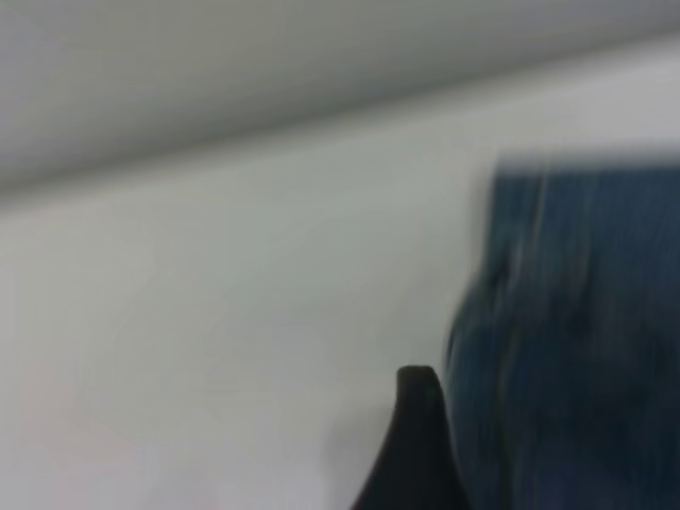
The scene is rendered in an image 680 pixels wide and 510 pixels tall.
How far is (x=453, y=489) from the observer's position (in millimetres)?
86

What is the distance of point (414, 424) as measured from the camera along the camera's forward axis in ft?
0.333

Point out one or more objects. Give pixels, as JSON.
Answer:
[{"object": "denim", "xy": [574, 340]}]

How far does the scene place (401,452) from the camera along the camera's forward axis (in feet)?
0.308

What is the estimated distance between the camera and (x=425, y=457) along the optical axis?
0.093 meters
